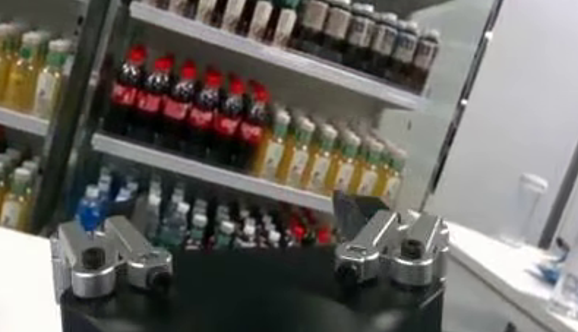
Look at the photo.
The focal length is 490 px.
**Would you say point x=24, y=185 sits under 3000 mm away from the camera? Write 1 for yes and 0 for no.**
1

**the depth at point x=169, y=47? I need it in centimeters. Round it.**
146 cm

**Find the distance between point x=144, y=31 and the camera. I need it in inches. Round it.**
57 in

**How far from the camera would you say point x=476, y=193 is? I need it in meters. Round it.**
2.17 m

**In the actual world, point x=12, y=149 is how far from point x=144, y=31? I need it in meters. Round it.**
0.52 m

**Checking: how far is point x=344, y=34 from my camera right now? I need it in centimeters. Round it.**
134 cm

